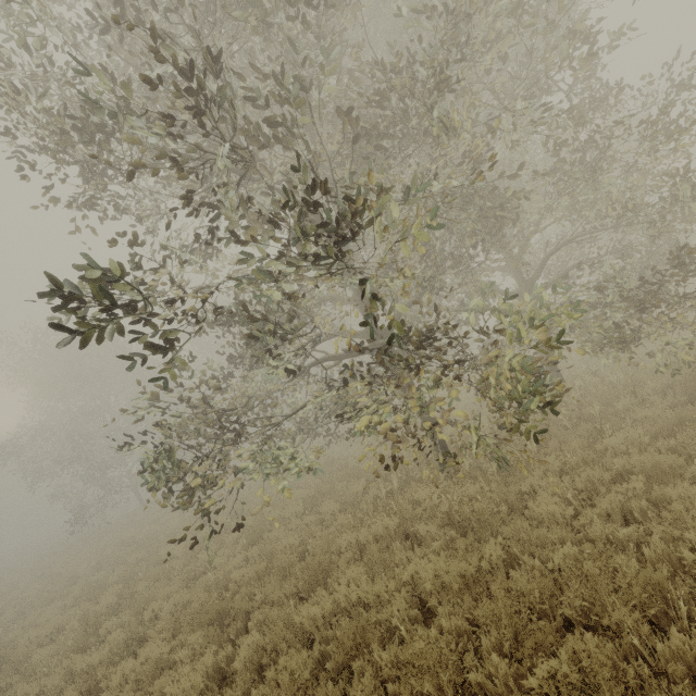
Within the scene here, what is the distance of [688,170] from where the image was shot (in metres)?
7.88

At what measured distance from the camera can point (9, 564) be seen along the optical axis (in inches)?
1241

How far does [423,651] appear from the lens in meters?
3.91

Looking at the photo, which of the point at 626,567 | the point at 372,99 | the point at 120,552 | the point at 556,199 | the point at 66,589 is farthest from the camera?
the point at 120,552

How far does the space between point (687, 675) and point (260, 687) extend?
4913 mm

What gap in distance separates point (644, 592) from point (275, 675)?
4633 mm

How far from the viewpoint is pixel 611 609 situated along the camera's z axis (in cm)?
388

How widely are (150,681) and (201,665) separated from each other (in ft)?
4.92

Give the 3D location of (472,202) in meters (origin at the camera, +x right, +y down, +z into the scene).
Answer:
(2.87, -3.34, 8.02)

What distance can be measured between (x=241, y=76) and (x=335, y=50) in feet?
4.47

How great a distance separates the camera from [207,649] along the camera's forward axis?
19.6ft

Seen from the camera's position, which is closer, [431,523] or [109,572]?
[431,523]

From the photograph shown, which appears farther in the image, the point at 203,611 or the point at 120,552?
the point at 120,552

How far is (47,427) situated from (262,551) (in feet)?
101

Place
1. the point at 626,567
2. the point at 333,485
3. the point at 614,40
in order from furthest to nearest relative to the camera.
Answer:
the point at 333,485
the point at 614,40
the point at 626,567

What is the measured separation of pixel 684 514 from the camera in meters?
4.49

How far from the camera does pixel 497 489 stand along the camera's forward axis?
6.85m

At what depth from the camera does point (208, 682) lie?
18.0 feet

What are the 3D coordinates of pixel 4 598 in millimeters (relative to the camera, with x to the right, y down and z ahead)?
(-16561, 12099, 16797)

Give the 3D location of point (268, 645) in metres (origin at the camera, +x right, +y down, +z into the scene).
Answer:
(-1.23, 4.59, 5.37)

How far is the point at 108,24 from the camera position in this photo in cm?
486

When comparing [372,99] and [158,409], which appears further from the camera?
[158,409]
